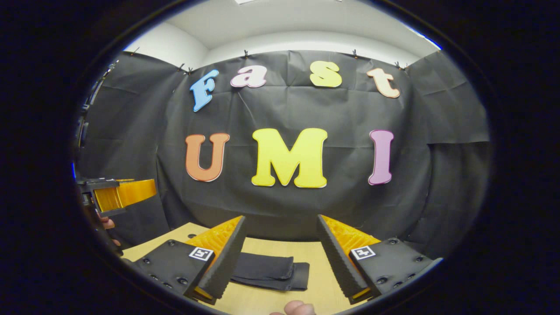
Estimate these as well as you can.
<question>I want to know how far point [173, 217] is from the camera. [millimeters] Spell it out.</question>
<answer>Five hundred seventy-two millimetres.</answer>
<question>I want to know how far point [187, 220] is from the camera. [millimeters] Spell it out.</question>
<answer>Six hundred twenty-six millimetres.</answer>
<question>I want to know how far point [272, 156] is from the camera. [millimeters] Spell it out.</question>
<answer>Six hundred twenty-six millimetres.</answer>
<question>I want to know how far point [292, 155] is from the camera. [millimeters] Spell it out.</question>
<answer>Six hundred seventeen millimetres.</answer>
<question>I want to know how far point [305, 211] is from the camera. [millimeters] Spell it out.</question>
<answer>Five hundred ninety-nine millimetres.</answer>
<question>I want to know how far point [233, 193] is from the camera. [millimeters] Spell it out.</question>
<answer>Six hundred forty-five millimetres.</answer>
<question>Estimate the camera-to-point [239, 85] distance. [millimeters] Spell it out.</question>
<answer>Six hundred sixty-eight millimetres.</answer>
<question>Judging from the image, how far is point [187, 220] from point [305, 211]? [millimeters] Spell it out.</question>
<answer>Six hundred seventy-seven millimetres.</answer>
